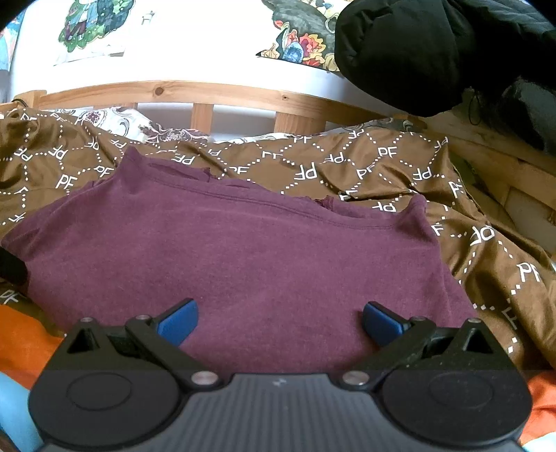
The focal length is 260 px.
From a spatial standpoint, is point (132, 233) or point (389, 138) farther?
point (389, 138)

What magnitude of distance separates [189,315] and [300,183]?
26.4 cm

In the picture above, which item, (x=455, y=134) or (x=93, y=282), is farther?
(x=455, y=134)

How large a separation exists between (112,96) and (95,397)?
0.63 meters

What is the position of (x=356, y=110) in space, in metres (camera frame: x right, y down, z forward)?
(0.181, -0.316, 0.543)

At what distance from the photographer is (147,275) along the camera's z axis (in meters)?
0.17

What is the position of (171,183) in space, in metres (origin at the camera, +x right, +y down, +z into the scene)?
(-0.134, -0.072, 0.291)

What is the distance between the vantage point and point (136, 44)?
0.42 metres

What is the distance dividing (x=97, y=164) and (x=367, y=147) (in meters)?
0.43

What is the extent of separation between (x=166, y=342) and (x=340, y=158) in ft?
1.23

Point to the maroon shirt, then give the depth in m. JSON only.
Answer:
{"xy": [236, 261], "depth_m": 0.197}

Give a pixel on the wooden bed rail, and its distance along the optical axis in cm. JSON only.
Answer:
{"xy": [209, 94], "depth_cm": 47.6}

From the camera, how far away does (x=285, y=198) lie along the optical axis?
29.5 cm

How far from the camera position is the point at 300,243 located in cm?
23.3

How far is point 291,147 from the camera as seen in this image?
0.40 meters

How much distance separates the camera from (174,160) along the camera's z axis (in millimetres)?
352

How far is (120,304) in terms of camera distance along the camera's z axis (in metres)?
0.14

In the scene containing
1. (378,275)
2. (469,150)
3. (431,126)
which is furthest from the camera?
(431,126)

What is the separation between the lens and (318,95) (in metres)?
0.57
